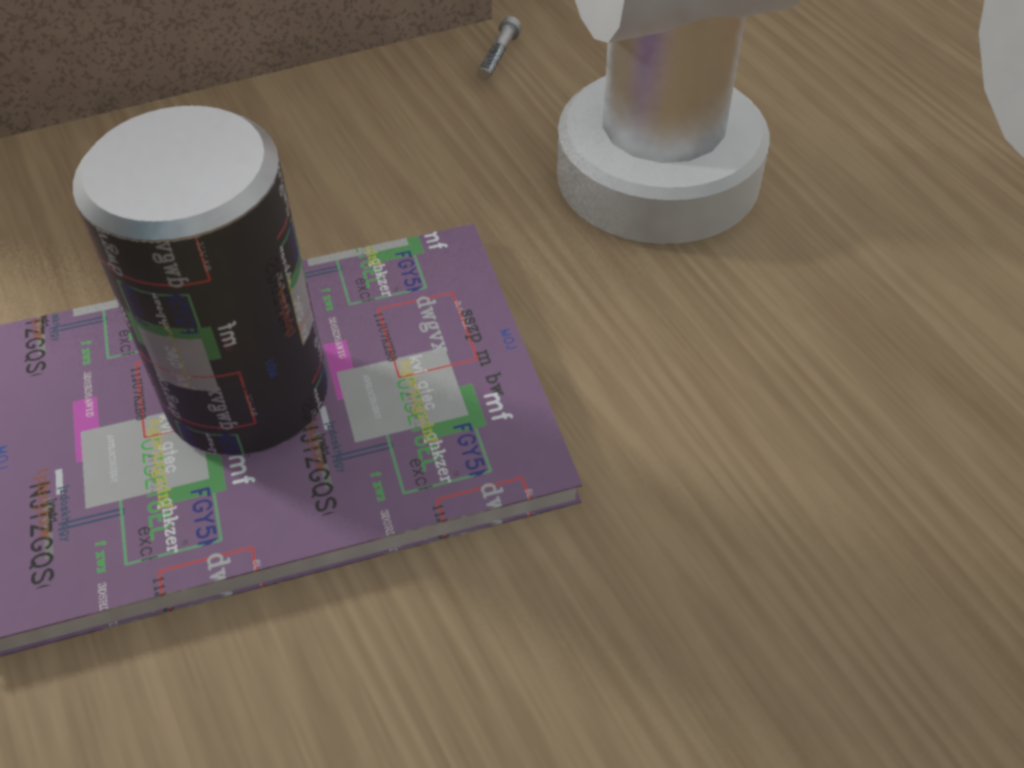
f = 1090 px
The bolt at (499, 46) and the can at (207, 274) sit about 32cm from each other.
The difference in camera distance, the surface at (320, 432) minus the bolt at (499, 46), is -17cm.
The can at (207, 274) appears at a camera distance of 35cm.
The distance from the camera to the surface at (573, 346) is 48cm.
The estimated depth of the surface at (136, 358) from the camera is 46cm.
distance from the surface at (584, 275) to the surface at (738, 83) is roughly 17cm
